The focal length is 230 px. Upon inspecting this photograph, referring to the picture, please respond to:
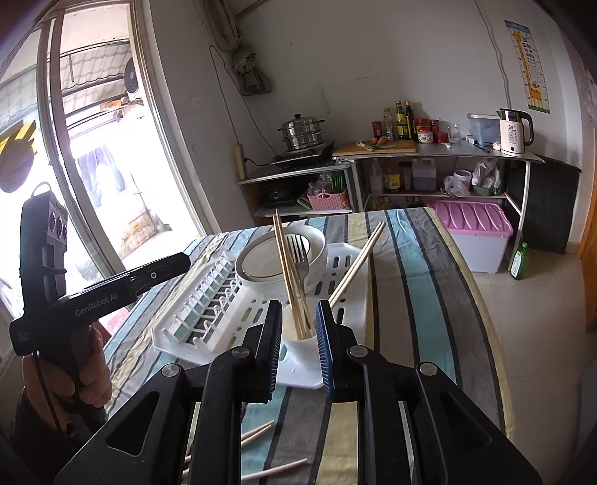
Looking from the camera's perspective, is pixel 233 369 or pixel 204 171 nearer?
pixel 233 369

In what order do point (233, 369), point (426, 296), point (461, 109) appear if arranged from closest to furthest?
point (233, 369) < point (426, 296) < point (461, 109)

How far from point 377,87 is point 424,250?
4.336ft

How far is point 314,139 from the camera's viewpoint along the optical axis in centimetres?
126.9

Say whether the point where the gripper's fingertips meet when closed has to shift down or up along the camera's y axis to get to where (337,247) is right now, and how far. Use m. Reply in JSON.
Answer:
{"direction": "up", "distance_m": 0.041}

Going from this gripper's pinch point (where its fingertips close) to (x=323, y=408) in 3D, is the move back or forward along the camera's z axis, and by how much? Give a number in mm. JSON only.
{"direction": "forward", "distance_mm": 87}

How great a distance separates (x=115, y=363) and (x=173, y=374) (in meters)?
0.48

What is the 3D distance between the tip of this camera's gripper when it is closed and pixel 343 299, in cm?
23.1

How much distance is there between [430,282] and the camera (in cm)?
32.2

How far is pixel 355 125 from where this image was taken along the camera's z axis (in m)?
1.35

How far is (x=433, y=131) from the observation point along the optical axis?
1089 millimetres

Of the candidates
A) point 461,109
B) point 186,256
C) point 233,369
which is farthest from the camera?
point 461,109

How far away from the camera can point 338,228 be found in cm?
53.8

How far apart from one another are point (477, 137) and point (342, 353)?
150.5 centimetres

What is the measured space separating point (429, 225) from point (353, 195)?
80.0 cm

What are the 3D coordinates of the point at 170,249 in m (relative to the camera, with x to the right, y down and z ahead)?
(-1.631, -0.018, 2.649)

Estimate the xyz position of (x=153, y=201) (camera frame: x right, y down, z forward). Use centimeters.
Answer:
(-208.5, -71.2, 283.4)

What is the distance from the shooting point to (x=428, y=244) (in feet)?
1.31

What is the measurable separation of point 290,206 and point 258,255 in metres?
1.12

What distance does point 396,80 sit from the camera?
1.06m

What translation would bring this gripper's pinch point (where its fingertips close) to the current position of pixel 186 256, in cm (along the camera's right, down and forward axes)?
(-9.9, -3.1, 5.7)

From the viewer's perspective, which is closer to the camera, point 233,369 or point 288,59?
point 233,369

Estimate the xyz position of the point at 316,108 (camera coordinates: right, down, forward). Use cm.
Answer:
(13.9, -100.0, 138.8)

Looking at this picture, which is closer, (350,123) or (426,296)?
(426,296)

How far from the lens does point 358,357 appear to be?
0.244 feet

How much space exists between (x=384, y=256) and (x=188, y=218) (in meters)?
1.28

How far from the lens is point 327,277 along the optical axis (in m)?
0.40
